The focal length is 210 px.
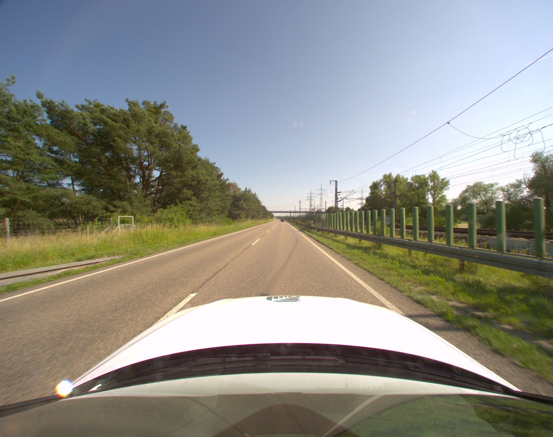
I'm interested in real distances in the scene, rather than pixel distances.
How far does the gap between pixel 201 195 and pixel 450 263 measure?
99.8 ft

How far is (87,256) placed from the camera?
8334mm

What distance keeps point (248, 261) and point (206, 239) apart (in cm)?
986

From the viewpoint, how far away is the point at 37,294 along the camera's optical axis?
4.47m

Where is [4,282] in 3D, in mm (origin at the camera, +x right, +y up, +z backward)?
(-6904, -1608, -5181)

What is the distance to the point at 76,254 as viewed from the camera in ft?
28.3

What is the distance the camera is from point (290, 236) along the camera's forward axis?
59.5 feet

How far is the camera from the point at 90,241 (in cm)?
999

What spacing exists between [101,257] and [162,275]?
515cm

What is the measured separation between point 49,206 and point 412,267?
26.8m

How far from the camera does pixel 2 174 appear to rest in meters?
14.7

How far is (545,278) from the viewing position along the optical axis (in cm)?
418

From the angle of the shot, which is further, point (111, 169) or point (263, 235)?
point (111, 169)

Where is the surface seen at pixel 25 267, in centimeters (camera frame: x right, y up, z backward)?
(-844, -164, -685)

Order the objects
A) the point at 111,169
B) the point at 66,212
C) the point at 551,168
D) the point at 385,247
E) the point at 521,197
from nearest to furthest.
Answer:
the point at 385,247, the point at 66,212, the point at 111,169, the point at 551,168, the point at 521,197

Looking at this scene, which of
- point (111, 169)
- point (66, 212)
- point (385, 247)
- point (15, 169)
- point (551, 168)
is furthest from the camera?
point (551, 168)

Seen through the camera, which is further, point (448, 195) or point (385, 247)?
point (448, 195)

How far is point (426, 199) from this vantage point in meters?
53.7

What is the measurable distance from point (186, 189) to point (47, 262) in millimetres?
21580

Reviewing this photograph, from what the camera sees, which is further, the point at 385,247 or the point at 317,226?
the point at 317,226

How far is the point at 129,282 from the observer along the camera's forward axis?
522 cm

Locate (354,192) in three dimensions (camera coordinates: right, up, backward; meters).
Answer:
(17.00, 5.56, -47.68)

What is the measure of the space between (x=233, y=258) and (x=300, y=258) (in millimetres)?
2670
